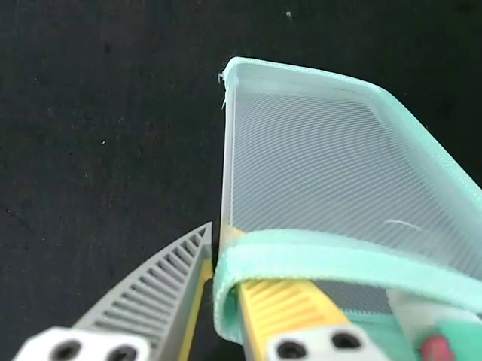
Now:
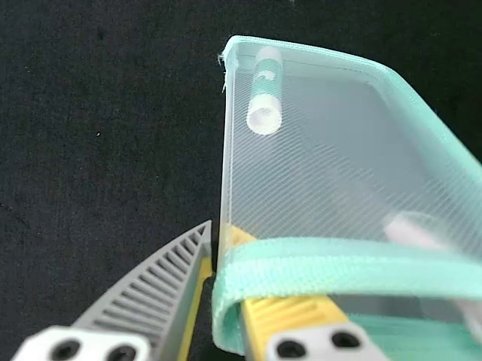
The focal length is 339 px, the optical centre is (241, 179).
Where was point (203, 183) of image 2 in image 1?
[205, 190]
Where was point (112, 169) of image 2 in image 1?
[116, 176]
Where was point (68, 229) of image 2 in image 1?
[72, 234]
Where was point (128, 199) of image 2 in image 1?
[131, 206]
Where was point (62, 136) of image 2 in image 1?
[69, 144]
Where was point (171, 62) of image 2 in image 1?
[174, 73]
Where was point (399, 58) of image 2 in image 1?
[393, 70]
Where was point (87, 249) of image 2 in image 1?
[91, 254]
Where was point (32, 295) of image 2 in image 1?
[36, 300]
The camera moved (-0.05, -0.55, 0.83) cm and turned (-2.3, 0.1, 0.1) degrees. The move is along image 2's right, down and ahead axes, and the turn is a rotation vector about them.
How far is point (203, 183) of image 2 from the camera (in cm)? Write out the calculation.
Same point in image 1: (205, 190)
Lens distortion: small
Without the rotation = (205, 190) rotated by (2.3, -0.1, -0.1) degrees = (204, 176)
Shift in y = 176 - 183 = -7 px, too small to triangulate
Estimated depth ≈ 28.2 cm
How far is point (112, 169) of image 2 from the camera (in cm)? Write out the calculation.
Same point in image 1: (116, 176)
Lens distortion: small
Without the rotation = (116, 176) rotated by (2.3, -0.1, -0.1) degrees = (115, 163)
Shift in y = 163 - 169 = -6 px, too small to triangulate
Estimated depth ≈ 28.2 cm
